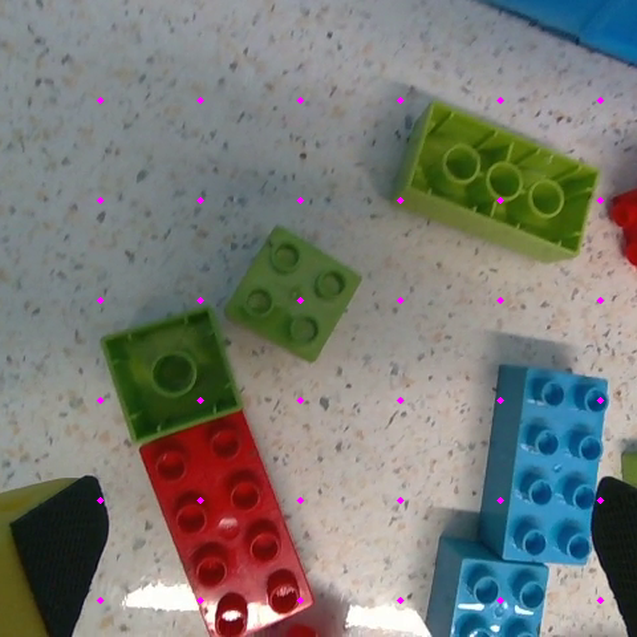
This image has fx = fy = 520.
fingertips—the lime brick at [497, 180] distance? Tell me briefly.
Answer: That's about 0.128 m.
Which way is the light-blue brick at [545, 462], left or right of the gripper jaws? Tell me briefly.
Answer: right
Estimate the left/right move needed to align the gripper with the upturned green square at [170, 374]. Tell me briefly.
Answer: Close to 0.053 m to the left.
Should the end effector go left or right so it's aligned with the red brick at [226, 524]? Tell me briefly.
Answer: The red brick at [226, 524]? left.
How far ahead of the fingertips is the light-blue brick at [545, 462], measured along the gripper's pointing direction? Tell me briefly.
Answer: The light-blue brick at [545, 462] is 0.064 m ahead.
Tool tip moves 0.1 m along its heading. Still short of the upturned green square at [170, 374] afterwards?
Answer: No.
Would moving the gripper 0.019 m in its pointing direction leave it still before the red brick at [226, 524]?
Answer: Yes.
